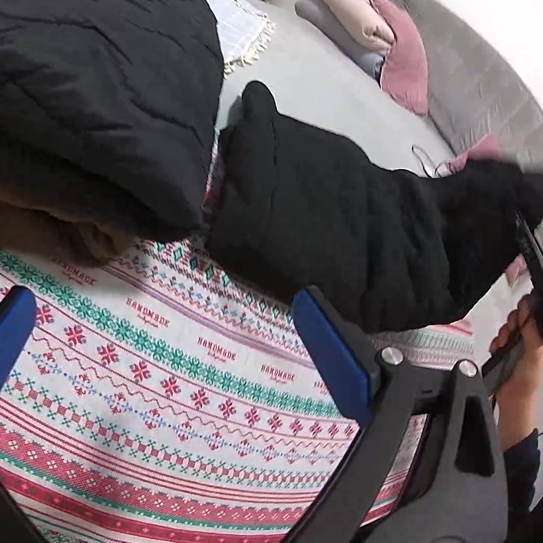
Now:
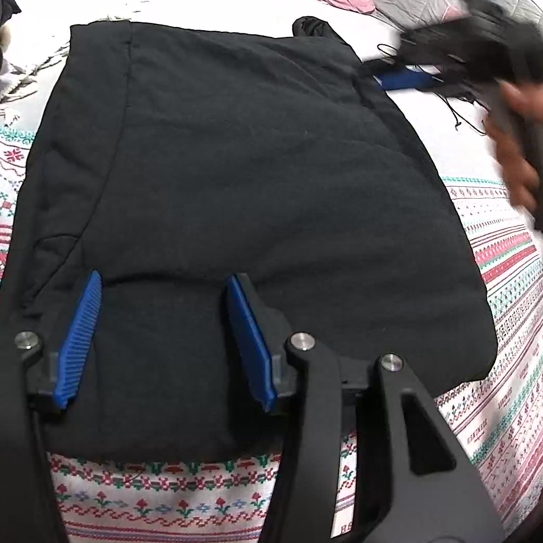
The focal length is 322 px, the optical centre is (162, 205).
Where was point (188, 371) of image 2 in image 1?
[279, 259]
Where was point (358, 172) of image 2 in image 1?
[356, 219]
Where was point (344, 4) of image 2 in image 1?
[403, 100]
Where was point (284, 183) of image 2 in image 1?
[324, 209]
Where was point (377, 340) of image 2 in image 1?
[345, 286]
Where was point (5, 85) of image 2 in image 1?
hidden
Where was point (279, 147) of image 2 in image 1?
[327, 194]
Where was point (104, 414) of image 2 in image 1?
[249, 264]
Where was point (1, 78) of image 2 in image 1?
hidden
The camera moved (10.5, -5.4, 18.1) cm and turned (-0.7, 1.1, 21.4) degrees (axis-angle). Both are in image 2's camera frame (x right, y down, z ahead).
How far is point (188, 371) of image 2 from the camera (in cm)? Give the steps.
In image 1: (279, 259)
Lens distortion: too large to triangulate
Estimated depth ≈ 10.3 cm
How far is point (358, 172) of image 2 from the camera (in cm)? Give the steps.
In image 1: (356, 219)
Lens distortion: too large to triangulate
Estimated depth ≈ 16.1 cm
